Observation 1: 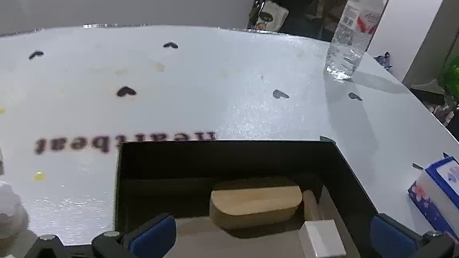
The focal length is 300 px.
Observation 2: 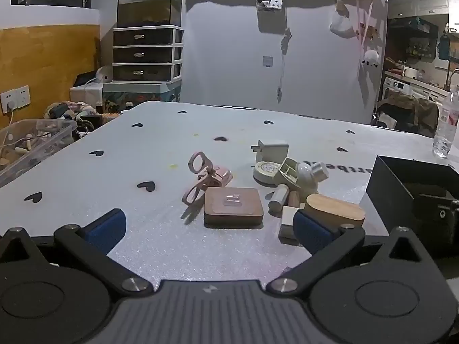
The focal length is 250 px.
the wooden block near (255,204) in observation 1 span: 8.8 cm
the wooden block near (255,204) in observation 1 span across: 4.5 cm
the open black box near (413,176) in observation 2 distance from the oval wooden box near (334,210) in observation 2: 21.6 cm
